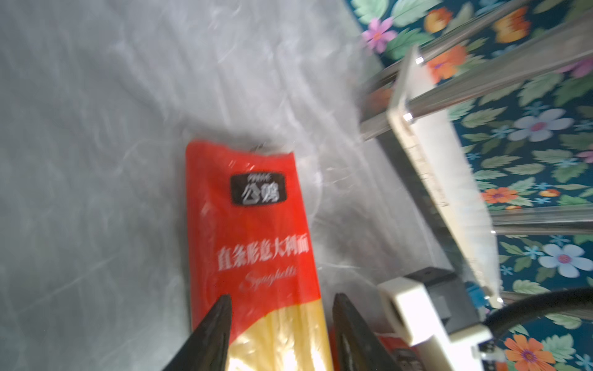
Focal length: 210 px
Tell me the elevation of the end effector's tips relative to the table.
roughly 0.07 m
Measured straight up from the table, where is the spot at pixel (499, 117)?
roughly 0.13 m
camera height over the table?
roughly 0.16 m
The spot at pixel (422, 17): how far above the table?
roughly 0.08 m
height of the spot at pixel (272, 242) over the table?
roughly 0.04 m
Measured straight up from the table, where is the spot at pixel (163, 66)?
roughly 0.00 m
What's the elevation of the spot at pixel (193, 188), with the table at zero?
roughly 0.02 m
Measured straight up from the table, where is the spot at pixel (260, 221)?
roughly 0.03 m
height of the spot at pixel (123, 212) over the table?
roughly 0.00 m
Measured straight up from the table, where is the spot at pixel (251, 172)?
roughly 0.03 m
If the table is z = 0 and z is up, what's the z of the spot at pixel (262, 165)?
roughly 0.03 m
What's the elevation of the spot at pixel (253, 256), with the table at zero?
roughly 0.03 m
